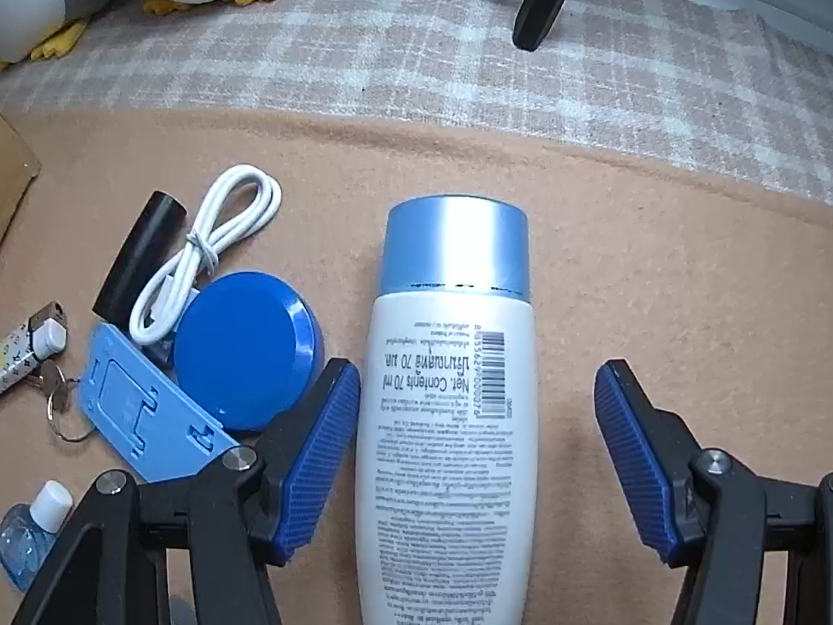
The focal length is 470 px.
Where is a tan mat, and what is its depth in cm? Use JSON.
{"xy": [777, 312], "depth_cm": 15.3}
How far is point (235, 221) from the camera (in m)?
0.148
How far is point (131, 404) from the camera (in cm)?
11.4
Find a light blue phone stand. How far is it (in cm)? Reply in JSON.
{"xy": [148, 418], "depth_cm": 11.3}
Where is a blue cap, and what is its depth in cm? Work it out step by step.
Pixel: (454, 248)
Edges: (384, 243), (528, 249)
Size in pixels = sqrt((528 - 384)^2 + (249 - 243)^2) = 144 px
Physical size: about 4.0 cm
Depth = focal length * physical size / size in pixels = 470 * 4.0 / 144 = 13.1 cm
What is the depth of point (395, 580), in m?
0.093
